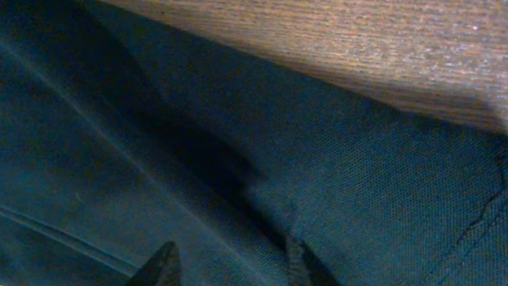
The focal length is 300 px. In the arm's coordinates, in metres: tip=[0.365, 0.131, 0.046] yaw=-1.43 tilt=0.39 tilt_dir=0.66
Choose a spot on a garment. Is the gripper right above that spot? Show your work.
Garment: pixel (127, 139)
Spot straight below the gripper: (237, 224)
Error right in the picture ≈ -0.051 m
Error up in the picture ≈ 0.035 m
Picture right, in the arm's axes = (cos(yaw), sin(yaw)) = (cos(-1.43), sin(-1.43)) = (0.140, -0.990)
Picture up, in the arm's axes = (-sin(yaw), cos(yaw)) = (0.990, 0.140)
Move = error right · picture right + error up · picture up = -0.051 · (0.140, -0.990) + 0.035 · (0.990, 0.140) = (0.028, 0.055) m
Goal = tip + move = (0.365, 0.131) + (0.028, 0.055) = (0.393, 0.186) m
Distance to move = √(0.028² + 0.055²) = 0.062 m
Lined up (within 0.02 m)? 0.062 ≥ 0.02, so no
